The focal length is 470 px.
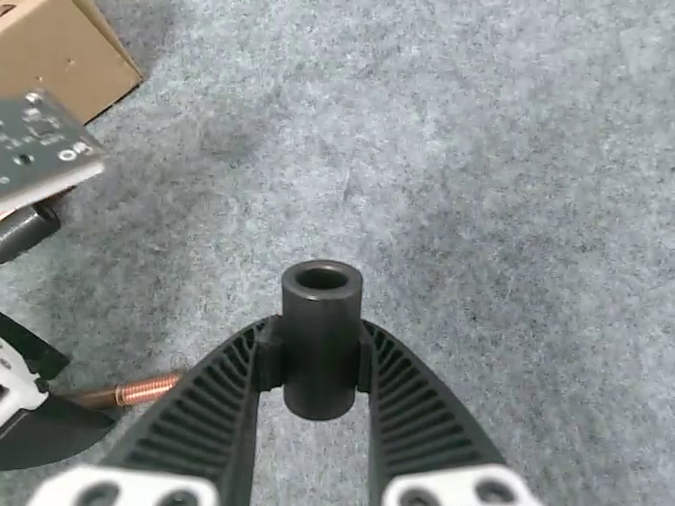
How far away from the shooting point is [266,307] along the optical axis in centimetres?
22.3

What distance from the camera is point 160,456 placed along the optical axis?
8.0 cm

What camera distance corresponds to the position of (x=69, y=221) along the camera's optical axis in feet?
0.821

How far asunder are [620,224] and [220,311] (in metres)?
0.186

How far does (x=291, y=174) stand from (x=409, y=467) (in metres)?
0.180

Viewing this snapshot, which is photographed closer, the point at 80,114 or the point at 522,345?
the point at 522,345

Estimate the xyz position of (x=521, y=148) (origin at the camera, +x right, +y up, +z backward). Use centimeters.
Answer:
(8.3, 5.0, -22.7)

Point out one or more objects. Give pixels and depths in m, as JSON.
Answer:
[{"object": "black sleeve", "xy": [322, 337], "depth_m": 0.113}]

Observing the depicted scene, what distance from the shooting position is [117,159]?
25.7 centimetres

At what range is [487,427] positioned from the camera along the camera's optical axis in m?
0.197

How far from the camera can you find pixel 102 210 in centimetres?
24.9

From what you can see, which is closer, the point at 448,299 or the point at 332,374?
the point at 332,374

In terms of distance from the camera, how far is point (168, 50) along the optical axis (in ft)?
0.898

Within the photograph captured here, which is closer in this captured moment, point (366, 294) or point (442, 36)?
point (366, 294)

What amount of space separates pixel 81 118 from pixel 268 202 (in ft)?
0.390

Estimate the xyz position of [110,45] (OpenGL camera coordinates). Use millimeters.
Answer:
(-118, 103, -236)

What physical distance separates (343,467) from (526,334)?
0.096 meters

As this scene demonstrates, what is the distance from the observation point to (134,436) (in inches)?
3.26
